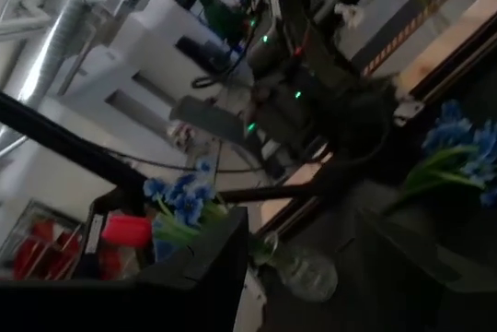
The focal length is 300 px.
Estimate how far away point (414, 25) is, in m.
2.344
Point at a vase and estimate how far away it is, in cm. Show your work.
Pixel: (305, 267)
Opposite edges: (288, 289), (308, 248)
Size in pixels = √((308 - 288)² + (289 - 248)²) = 46 px
Real size ≈ 6.5 cm
Depth = focal length × real size / size in pixels = 300 × 6.5 / 46 = 42.4 cm
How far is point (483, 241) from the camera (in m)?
0.338
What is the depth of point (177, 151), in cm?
546.4
